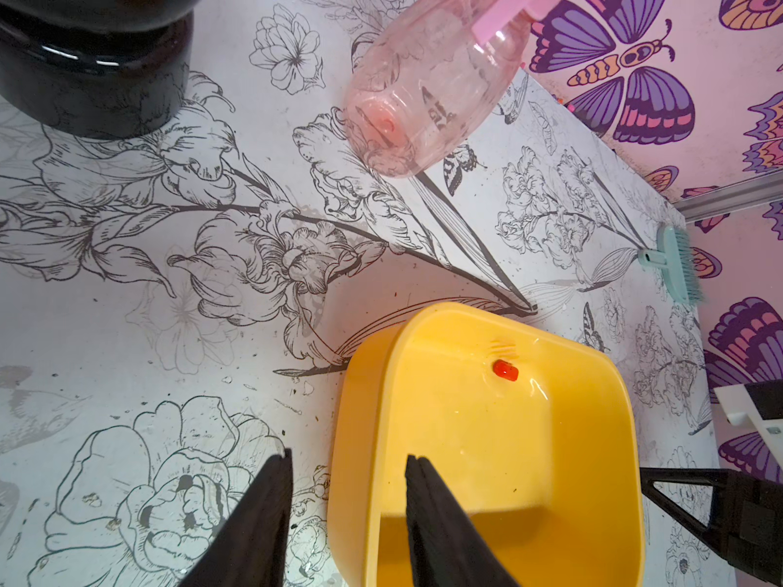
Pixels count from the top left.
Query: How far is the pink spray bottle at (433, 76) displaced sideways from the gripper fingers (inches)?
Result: Around 1.8 in to the right.
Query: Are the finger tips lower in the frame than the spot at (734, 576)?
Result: No.
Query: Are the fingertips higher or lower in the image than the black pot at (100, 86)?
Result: The fingertips are lower in the image.
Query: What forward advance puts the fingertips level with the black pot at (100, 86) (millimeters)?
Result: 98 mm more.
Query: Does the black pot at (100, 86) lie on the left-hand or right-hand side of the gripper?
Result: The black pot at (100, 86)? left.
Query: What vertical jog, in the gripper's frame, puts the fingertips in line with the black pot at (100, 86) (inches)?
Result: Go 3.8 in up.
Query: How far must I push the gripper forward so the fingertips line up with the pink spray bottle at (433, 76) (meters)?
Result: Roughly 0.154 m.
